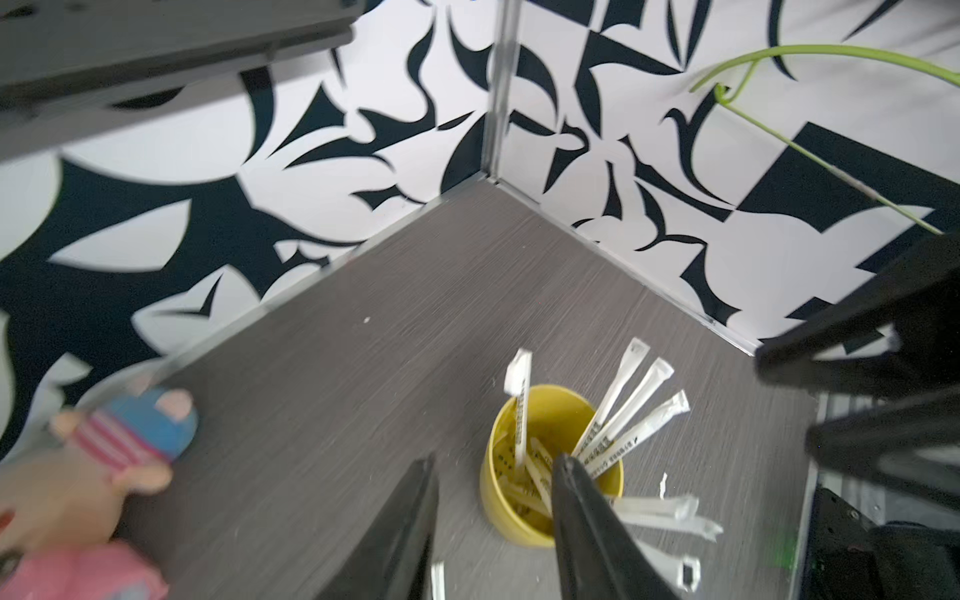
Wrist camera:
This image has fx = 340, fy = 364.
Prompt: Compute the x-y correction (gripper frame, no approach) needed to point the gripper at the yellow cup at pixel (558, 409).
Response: 68 mm to the right, 161 mm down

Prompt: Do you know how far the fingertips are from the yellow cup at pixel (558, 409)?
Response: 252 mm

